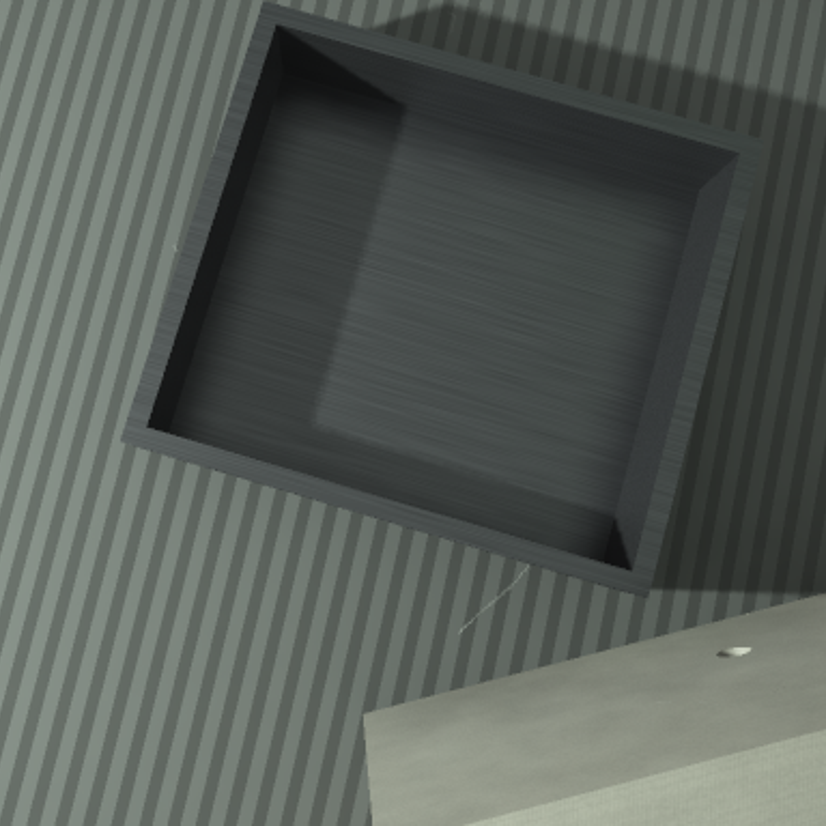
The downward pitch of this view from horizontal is 82 degrees.
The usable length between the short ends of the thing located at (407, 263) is 16.5 cm.
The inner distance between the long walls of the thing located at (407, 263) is 14.7 cm.
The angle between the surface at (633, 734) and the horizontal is 90 degrees.
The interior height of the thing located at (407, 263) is 3.4 cm.
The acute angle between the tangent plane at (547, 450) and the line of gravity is 90 degrees.
